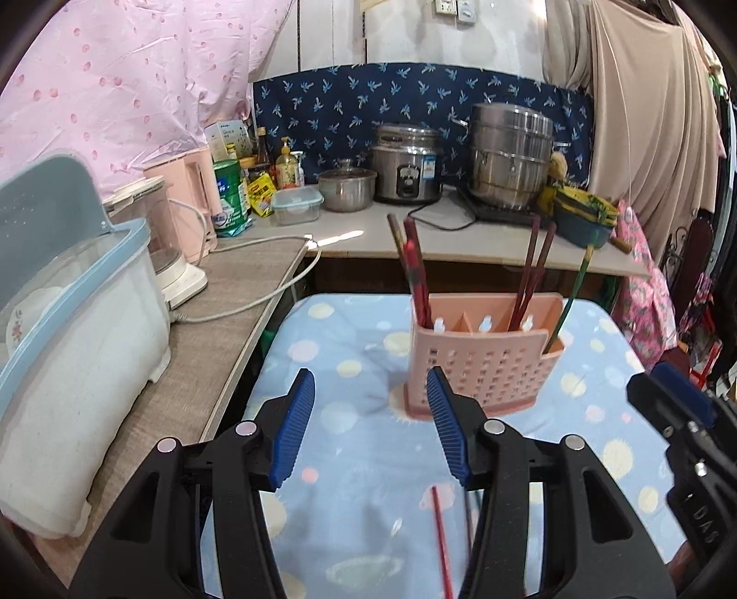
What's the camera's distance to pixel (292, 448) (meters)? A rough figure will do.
0.08 m
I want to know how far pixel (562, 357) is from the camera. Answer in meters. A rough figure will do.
0.39 m
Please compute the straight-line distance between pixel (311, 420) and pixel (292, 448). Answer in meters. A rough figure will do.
0.28 m
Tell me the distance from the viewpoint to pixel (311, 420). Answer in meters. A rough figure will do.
0.33 m
